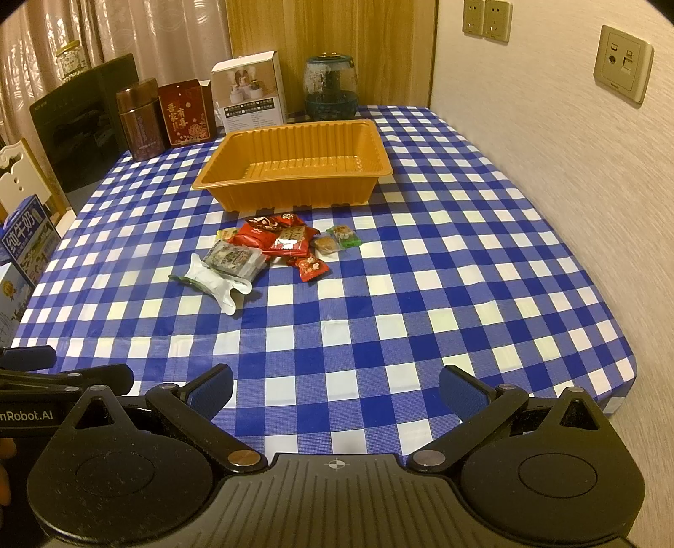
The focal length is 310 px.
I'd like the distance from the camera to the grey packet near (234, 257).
34.8 centimetres
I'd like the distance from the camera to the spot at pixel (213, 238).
41.0 centimetres
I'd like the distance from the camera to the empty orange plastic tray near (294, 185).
39.9 centimetres
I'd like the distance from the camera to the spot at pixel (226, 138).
49.4 centimetres
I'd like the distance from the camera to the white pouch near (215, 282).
32.8 centimetres
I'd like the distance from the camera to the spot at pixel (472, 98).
53.2 centimetres
